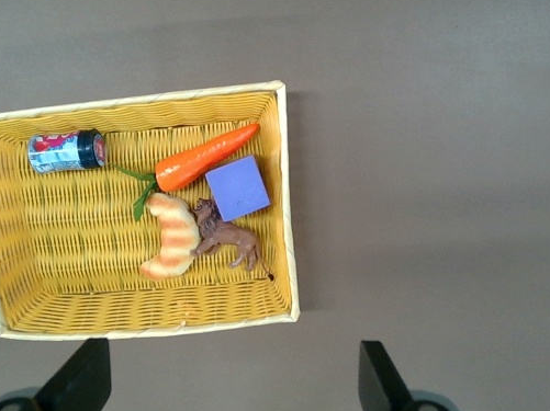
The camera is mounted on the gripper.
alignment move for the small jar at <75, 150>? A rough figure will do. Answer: 21 centimetres to the left; 7 centimetres up
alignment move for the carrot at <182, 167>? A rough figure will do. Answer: 9 centimetres to the left; 5 centimetres up
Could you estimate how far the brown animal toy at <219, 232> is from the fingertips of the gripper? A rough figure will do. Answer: around 38 centimetres
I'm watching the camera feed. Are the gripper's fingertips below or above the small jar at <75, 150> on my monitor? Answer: below
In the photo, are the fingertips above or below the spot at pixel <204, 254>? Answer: below
